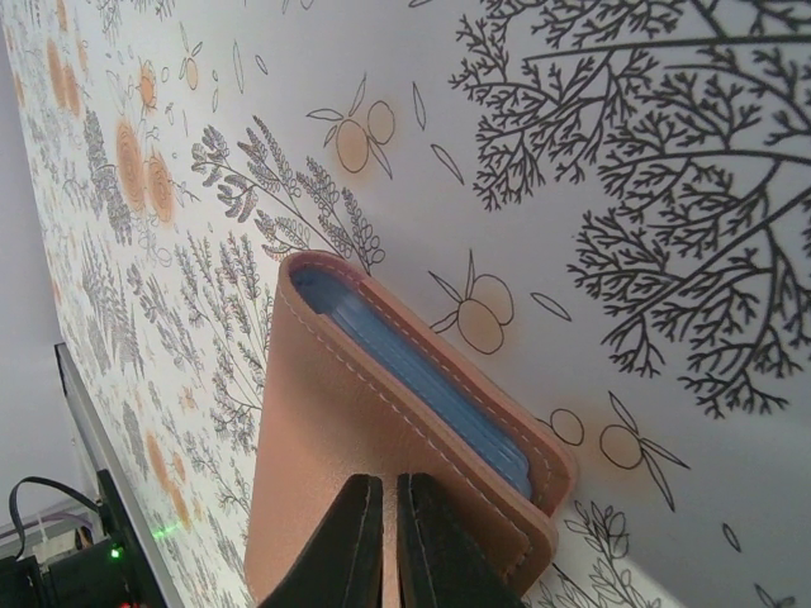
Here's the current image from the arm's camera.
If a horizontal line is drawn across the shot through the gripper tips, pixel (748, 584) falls below it.
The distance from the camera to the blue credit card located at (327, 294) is 4.6 inches.
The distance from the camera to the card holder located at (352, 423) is 4.1 inches.
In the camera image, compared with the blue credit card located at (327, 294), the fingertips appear lower.
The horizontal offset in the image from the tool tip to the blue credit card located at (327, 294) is 0.6 inches left.
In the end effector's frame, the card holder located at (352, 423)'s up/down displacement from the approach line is 0.3 inches up.
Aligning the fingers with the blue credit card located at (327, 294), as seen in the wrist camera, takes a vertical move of 1.0 inches up.
